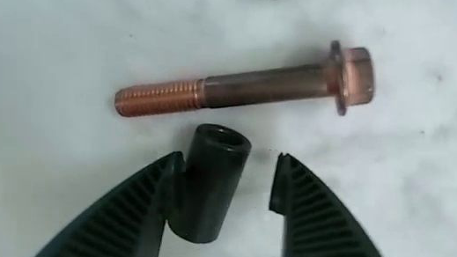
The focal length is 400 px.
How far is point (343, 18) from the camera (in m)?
0.118
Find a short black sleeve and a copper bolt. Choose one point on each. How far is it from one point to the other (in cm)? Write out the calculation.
Short black sleeve: at (209, 193), depth ≈ 12.4 cm
Copper bolt: at (244, 87), depth ≈ 12.1 cm
Difference in the image plane ≈ 3.4 cm
Depth difference = 12.4 − 12.1 = 0.3 cm
Distance = √(difference in the image plane² + depth difference²) = √(3.4² + 0.3²) = 3.4 cm
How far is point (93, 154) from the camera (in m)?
0.140
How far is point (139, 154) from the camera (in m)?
0.138
